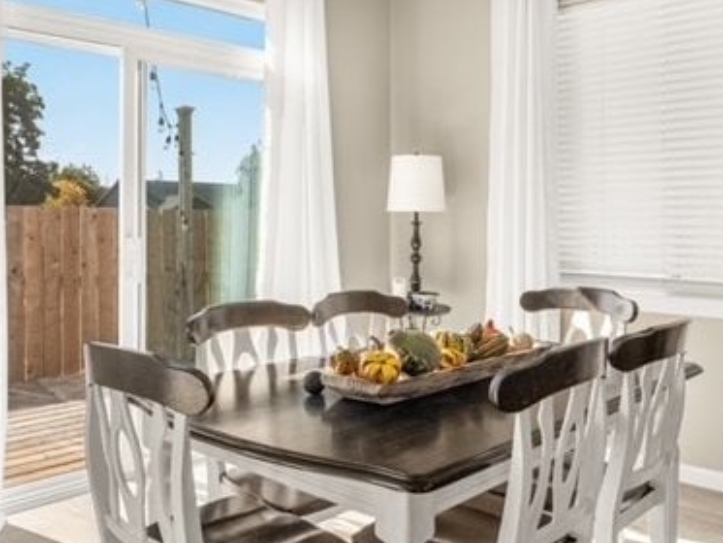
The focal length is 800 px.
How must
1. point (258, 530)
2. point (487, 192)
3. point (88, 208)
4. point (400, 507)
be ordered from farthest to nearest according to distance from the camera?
point (487, 192), point (88, 208), point (258, 530), point (400, 507)

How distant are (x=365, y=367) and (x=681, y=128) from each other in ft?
7.91

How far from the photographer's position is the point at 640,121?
12.8ft

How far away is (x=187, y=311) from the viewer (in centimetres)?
404

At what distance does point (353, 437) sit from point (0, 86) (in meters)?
2.15

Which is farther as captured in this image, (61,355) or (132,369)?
(61,355)

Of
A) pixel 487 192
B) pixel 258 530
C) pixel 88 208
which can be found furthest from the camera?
pixel 487 192

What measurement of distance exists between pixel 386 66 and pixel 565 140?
4.06 feet

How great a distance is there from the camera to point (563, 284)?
4233mm

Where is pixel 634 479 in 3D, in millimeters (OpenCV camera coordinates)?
(759, 577, 2260)

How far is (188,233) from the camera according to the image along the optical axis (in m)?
4.01

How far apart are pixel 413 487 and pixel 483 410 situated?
57 cm

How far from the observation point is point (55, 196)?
11.8ft

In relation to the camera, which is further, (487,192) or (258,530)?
(487,192)

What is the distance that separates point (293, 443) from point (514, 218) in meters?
2.63

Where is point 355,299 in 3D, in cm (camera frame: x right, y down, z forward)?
(-2, 11, 308)

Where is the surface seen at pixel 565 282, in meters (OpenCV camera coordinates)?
(1.07, 0.05, 4.25)

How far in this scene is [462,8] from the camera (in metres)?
4.47

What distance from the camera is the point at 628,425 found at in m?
2.07

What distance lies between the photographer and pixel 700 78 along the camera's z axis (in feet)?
12.2

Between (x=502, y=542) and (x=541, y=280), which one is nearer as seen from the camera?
(x=502, y=542)

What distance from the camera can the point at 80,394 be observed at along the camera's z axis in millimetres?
3961

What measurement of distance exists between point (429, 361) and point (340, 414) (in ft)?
1.08
